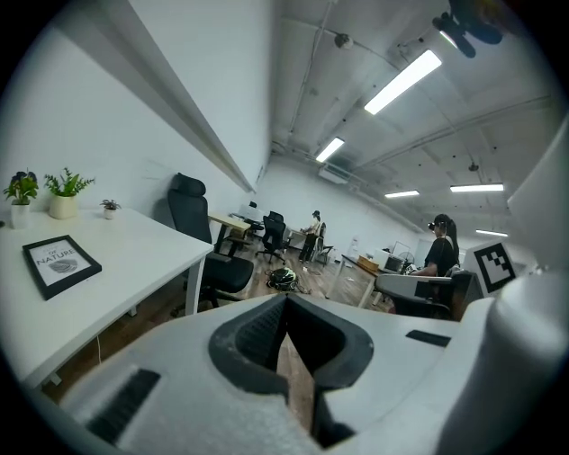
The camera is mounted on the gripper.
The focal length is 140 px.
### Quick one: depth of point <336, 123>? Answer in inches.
Close to 93.7 in.

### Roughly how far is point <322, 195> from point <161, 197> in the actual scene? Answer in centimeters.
They're about 448.6 cm apart.

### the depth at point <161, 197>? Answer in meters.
Maybe 0.805 m.

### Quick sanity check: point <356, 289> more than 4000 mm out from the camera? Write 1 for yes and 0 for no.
0

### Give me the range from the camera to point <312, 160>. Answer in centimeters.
I'd estimate 403.1 cm.

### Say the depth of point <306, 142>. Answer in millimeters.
About 3419 mm from the camera.

